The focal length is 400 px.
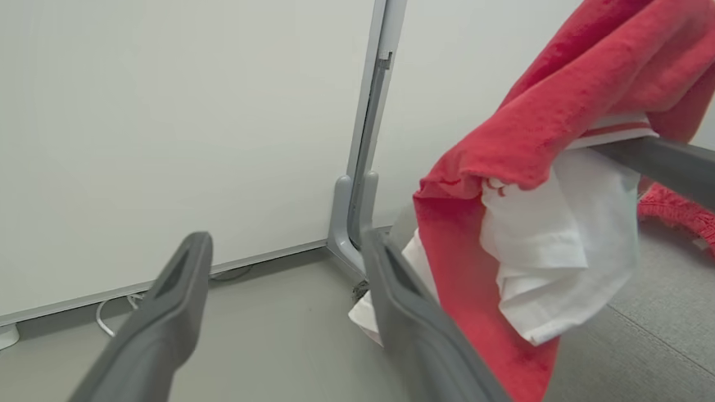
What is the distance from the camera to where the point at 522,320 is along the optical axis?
20.9cm

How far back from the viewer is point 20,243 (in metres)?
0.545

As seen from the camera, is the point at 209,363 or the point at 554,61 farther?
the point at 209,363

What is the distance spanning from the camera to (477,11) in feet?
2.982

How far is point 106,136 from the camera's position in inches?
22.18

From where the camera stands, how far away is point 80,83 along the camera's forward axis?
51.5cm

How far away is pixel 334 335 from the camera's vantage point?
78.8cm

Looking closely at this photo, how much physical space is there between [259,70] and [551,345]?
0.607 metres

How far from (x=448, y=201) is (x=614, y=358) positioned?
1.095ft

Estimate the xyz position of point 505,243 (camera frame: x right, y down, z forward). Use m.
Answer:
(0.071, 0.021, 0.206)

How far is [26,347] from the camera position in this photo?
610 millimetres

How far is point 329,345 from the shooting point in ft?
2.501

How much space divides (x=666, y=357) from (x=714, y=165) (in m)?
0.306

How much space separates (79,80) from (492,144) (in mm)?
582

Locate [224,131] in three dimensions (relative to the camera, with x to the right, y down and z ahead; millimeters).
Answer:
(-232, -123, 682)

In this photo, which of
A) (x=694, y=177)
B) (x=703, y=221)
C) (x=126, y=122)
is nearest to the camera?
(x=694, y=177)

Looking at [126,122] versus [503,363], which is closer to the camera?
[503,363]

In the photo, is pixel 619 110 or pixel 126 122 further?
pixel 126 122

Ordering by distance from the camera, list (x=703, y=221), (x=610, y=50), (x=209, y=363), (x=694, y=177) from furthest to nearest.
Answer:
(x=209, y=363)
(x=703, y=221)
(x=694, y=177)
(x=610, y=50)

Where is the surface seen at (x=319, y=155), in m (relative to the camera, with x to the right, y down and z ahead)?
(-0.080, -0.094, 0.832)

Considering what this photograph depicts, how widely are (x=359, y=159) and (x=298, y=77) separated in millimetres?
250

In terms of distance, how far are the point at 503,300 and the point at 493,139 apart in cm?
9.2

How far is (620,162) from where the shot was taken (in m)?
0.198
